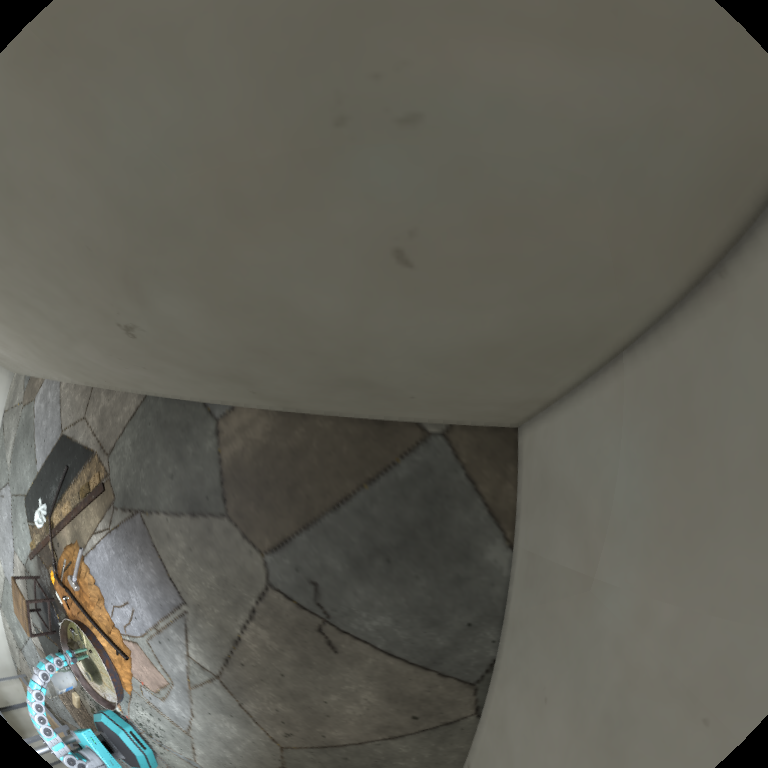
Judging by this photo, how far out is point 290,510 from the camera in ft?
3.076

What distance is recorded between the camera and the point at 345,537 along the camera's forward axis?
2.941 ft

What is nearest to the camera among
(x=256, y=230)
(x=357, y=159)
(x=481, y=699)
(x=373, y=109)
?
(x=373, y=109)

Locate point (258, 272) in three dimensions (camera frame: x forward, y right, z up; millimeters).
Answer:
(342, -157, 139)

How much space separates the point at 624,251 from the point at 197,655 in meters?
1.686

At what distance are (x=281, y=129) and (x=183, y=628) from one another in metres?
1.531

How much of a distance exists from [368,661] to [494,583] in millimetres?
507

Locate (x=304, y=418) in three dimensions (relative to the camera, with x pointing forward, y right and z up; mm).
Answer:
(1047, -280, -122)

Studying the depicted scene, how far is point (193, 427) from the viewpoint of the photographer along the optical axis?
1.068 metres

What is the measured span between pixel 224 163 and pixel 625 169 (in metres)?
0.338

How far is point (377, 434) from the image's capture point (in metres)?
1.008

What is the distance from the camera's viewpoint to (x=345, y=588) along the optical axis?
834 millimetres

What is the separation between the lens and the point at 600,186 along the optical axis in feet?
0.567

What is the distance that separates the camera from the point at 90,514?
0.947 metres

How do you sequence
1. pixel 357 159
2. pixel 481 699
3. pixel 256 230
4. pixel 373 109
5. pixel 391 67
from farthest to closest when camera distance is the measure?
pixel 481 699 → pixel 256 230 → pixel 357 159 → pixel 373 109 → pixel 391 67

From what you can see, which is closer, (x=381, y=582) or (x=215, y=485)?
(x=381, y=582)

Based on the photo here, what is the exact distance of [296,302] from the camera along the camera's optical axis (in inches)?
15.90

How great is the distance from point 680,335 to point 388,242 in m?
0.403

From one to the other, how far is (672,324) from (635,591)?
39.5cm

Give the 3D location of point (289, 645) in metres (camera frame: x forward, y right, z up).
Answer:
(0.758, -0.332, -0.918)

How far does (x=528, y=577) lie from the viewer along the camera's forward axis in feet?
2.193

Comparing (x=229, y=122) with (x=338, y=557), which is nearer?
(x=229, y=122)

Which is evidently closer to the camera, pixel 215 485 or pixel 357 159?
pixel 357 159
